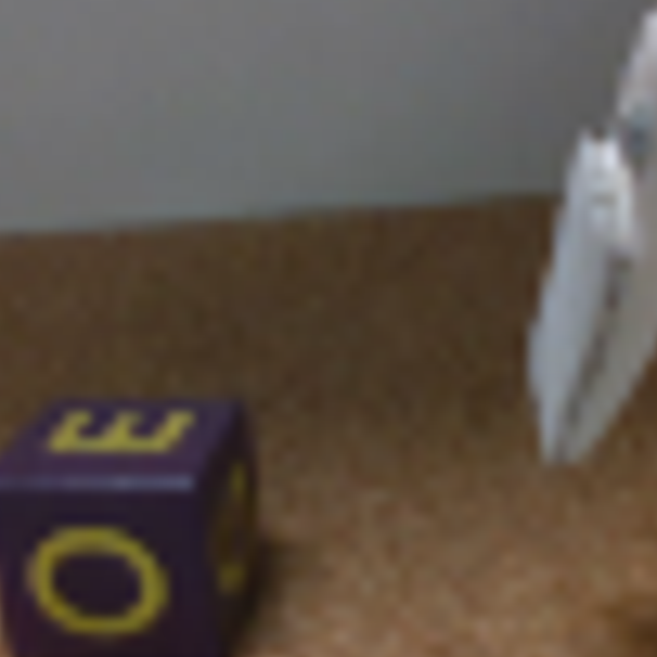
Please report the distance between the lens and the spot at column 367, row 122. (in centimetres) 49.3
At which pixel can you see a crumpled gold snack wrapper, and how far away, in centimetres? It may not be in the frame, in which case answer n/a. n/a
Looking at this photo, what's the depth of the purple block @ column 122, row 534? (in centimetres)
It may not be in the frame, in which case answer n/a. 20.2
